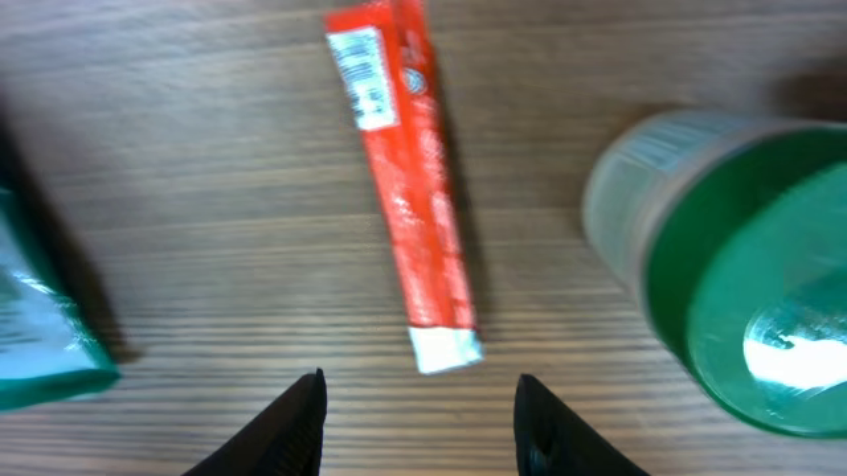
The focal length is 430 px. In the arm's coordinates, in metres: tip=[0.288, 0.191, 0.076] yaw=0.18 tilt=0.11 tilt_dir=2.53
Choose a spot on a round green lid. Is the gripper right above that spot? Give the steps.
Round green lid: pixel (748, 257)
Where the gripper would land: (435, 260)
Error right in the picture: about 0.064 m
Error up in the picture: about 0.034 m
Picture right, in the arm's axes = (cos(yaw), sin(yaw)) = (cos(0.18), sin(0.18)) = (0.984, 0.179)
Picture up, in the arm's axes = (-sin(yaw), cos(yaw)) = (-0.179, 0.984)
Move = error right * picture right + error up * picture up = 0.064 * (0.984, 0.179) + 0.034 * (-0.179, 0.984) = (0.057, 0.045) m
Goal = tip + move = (0.288, 0.191) + (0.057, 0.045) = (0.345, 0.236) m
Distance to move = sqrt(0.057^2 + 0.045^2) = 0.073 m
Lined up (within 0.02 m)? 0.073 >= 0.02, so no
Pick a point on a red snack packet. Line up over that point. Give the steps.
Red snack packet: pixel (377, 35)
Where the gripper would land: (435, 260)
Error right in the picture: about -0.021 m
Error up in the picture: about 0.080 m
Picture right, in the arm's axes = (cos(yaw), sin(yaw)) = (cos(0.18), sin(0.18)) = (0.984, 0.179)
Picture up, in the arm's axes = (-sin(yaw), cos(yaw)) = (-0.179, 0.984)
Move = error right * picture right + error up * picture up = -0.021 * (0.984, 0.179) + 0.080 * (-0.179, 0.984) = (-0.035, 0.075) m
Goal = tip + move = (0.288, 0.191) + (-0.035, 0.075) = (0.253, 0.266) m
Distance to move = sqrt((-0.035)^2 + 0.075^2) = 0.083 m
Lined up before moving (within 0.02 m)? 0.083 >= 0.02, so no
